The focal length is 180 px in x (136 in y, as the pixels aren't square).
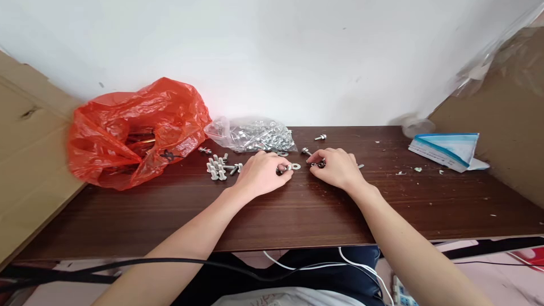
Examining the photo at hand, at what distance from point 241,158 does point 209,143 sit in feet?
0.296

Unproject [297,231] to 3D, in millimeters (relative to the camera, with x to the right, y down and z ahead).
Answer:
(36, 150, 253)

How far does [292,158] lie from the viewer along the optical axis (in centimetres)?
40.3

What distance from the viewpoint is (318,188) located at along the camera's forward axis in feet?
1.069

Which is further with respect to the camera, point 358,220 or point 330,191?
point 330,191

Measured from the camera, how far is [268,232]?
249mm

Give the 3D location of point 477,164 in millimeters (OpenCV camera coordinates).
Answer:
(443, 34, 402)

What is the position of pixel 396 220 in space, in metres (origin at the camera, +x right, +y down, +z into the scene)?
(0.163, 0.117, 0.234)

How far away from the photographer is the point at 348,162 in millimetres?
310

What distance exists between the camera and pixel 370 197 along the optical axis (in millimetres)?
258

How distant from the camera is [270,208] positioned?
0.286m

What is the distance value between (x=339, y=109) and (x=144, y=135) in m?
0.498

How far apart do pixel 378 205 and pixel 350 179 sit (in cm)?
6.1

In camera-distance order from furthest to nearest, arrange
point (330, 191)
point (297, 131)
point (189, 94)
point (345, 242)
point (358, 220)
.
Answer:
point (297, 131) > point (189, 94) > point (330, 191) > point (358, 220) > point (345, 242)

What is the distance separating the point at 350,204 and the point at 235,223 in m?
0.190

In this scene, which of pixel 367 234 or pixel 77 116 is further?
pixel 77 116

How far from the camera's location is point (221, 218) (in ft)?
0.733

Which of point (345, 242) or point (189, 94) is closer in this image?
point (345, 242)

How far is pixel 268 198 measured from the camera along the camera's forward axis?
0.303 m

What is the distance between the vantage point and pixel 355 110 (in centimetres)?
50.1

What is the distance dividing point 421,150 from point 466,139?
74 millimetres

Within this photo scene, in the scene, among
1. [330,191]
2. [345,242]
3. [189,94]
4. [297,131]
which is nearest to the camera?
[345,242]

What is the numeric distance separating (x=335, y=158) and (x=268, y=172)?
12.0 cm
